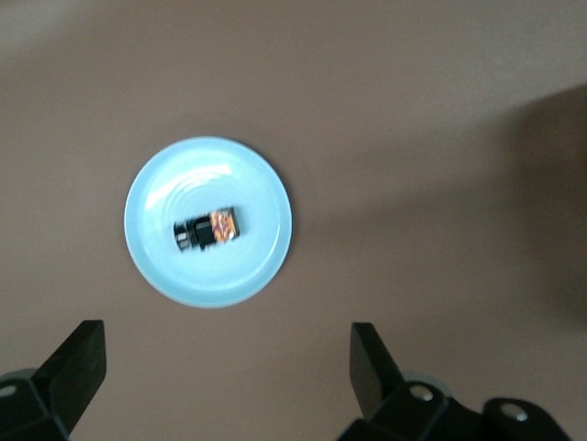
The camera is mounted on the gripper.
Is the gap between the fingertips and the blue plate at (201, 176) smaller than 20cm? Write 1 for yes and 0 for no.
0
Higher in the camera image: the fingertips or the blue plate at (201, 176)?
the blue plate at (201, 176)
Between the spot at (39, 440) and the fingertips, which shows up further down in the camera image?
the spot at (39, 440)
